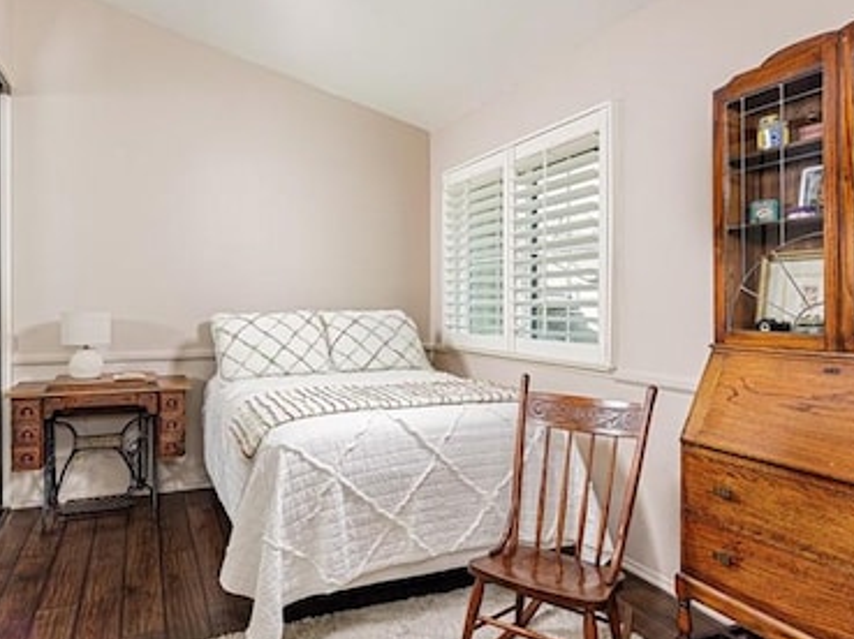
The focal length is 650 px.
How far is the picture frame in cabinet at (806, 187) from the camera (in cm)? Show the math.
Endpoints: (816, 164), (803, 217)
Physical size ≈ 16.5 cm
Size in the image = √((816 − 803)² + (217 − 164)²) = 55 px
Depth = focal length × physical size / size in the image = 650 × 16.5 / 55 = 195.0 cm
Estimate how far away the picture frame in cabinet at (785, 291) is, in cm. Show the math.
Endpoints: (790, 250), (791, 332)
Physical size ≈ 25.2 cm
Size in the image = √((791 − 790)² + (332 − 250)²) = 82 px
Depth = focal length × physical size / size in the image = 650 × 25.2 / 82 = 199.8 cm
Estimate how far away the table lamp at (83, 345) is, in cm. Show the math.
Endpoints: (86, 310), (86, 379)
Physical size ≈ 38.1 cm
Size in the image = 379 − 310 = 69 px
Depth = focal length × physical size / size in the image = 650 × 38.1 / 69 = 358.9 cm
